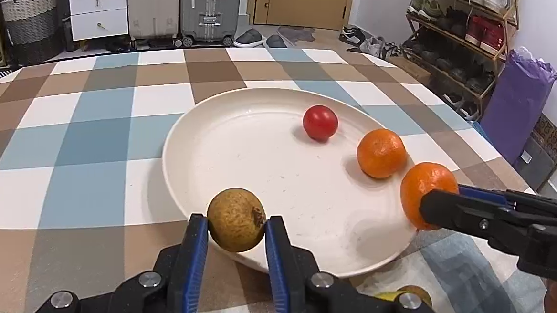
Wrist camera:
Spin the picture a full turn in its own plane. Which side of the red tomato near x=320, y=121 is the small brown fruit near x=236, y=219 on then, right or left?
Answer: Left.
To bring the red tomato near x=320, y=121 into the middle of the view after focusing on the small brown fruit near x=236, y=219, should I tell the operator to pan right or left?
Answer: Right.
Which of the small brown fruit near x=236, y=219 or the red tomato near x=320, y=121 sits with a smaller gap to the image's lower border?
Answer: The small brown fruit.
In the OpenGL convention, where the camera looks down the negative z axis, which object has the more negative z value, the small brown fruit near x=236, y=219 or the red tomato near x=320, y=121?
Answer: The red tomato.
